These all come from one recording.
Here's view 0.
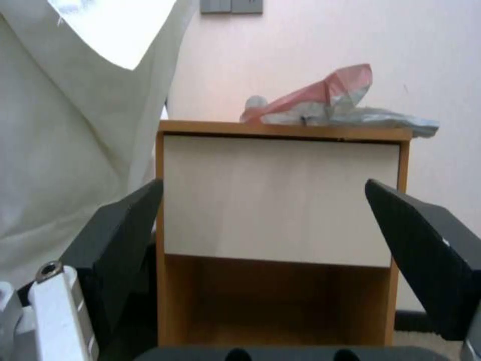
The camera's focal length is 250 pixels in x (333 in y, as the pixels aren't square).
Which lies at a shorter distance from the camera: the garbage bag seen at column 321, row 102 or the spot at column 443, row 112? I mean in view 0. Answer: The garbage bag seen at column 321, row 102 sits closer.
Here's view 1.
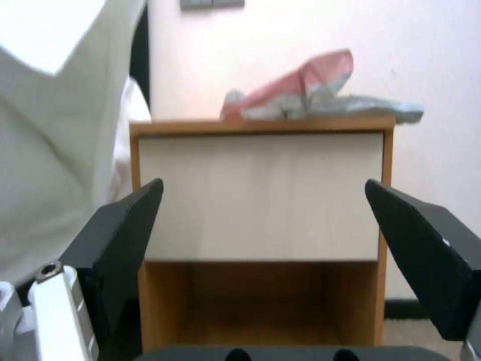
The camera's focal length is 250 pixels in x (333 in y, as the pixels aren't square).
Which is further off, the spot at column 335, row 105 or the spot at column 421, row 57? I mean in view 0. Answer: That would be the spot at column 421, row 57.
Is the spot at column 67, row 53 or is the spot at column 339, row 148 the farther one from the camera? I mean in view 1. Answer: The spot at column 339, row 148 lies farther out.
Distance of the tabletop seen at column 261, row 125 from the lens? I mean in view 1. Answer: Around 33.8 cm.
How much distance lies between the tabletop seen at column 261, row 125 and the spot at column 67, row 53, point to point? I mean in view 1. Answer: My estimate is 24.5 cm.
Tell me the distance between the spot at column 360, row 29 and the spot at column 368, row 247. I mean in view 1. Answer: 47.2 cm or so.
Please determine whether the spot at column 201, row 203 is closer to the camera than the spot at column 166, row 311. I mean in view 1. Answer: yes
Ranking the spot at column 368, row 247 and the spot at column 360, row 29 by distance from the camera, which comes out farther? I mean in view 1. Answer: The spot at column 360, row 29 is further.
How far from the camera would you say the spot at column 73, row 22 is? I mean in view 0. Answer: It's 13.1 cm away.
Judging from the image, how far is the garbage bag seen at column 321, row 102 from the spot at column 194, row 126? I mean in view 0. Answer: It comes to 17.8 cm.
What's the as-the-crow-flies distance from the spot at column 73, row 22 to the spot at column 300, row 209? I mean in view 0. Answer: approx 32.3 cm
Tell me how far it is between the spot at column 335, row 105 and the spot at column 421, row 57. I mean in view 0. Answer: Close to 51.6 cm.
